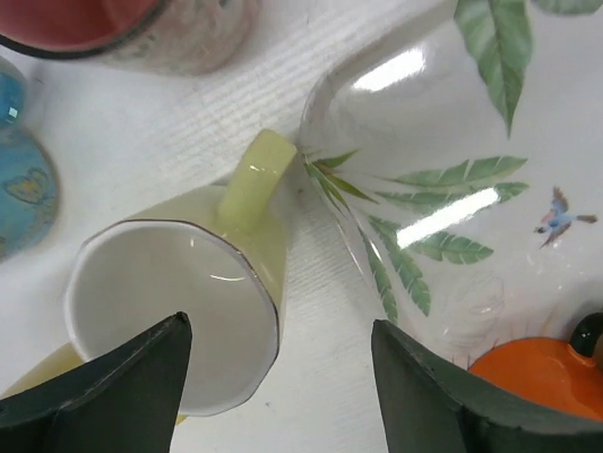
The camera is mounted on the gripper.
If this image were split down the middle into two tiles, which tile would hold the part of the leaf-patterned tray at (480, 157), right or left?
right
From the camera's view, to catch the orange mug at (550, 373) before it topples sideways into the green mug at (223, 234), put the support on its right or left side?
left
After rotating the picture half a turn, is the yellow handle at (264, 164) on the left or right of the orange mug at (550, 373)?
right
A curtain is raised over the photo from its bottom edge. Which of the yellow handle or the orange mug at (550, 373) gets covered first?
the orange mug
